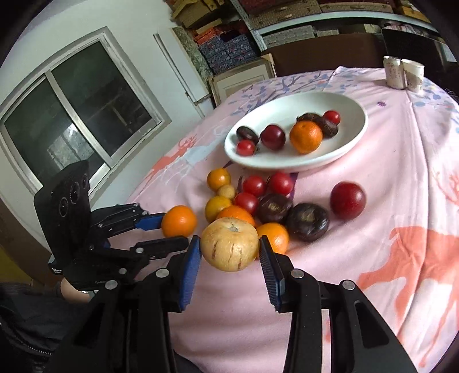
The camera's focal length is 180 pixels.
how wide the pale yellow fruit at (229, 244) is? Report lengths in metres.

I'd estimate 0.039 m.

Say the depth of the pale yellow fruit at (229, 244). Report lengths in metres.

Around 0.107 m.

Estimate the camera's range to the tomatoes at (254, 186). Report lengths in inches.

Around 8.7 in.

